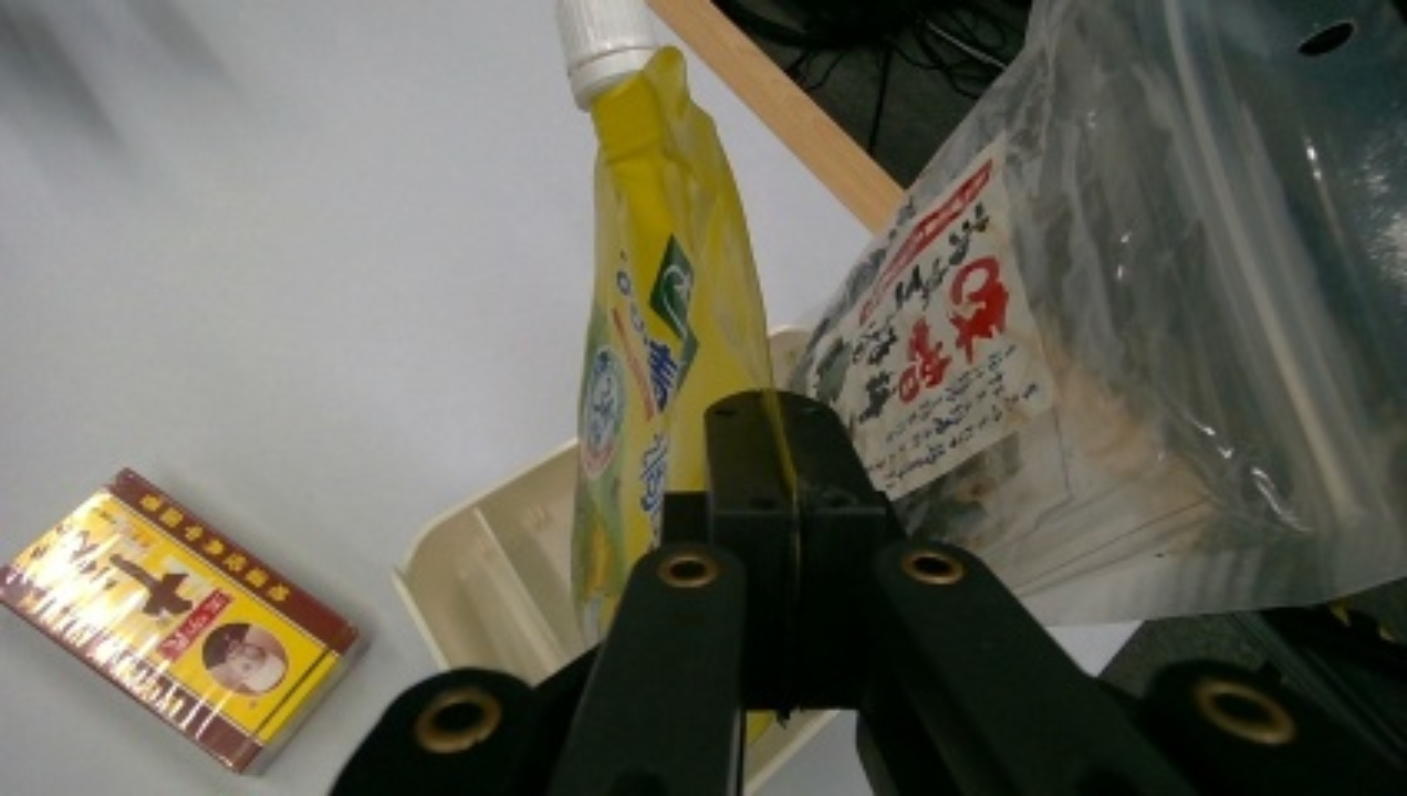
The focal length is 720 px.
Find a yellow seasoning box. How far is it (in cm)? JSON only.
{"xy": [134, 585], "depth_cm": 27.1}
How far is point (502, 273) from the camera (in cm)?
40.3
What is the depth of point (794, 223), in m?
0.469
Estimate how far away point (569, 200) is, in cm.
44.0
